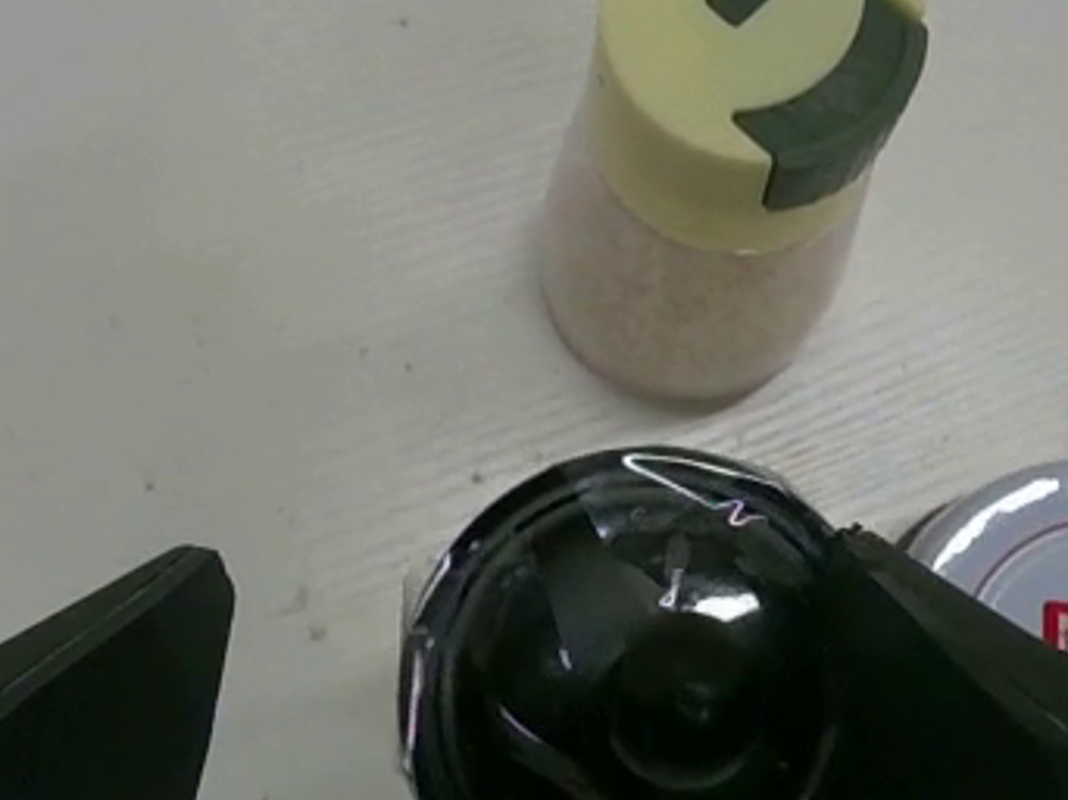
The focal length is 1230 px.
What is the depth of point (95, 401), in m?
0.27
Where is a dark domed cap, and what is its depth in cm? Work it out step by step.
Pixel: (626, 757)
Endpoints: (403, 729), (829, 688)
Size in pixels = √((829 - 403)² + (729 - 688)²) = 428 px
Actual size ≈ 5.1 cm
Distance from the camera = focal length · actual size / size in pixels = 1230 · 5.1 / 428 = 14.7 cm
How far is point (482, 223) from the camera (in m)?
0.28
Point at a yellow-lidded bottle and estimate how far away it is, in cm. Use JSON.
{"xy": [763, 39], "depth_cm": 17.1}
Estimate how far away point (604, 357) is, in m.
0.26
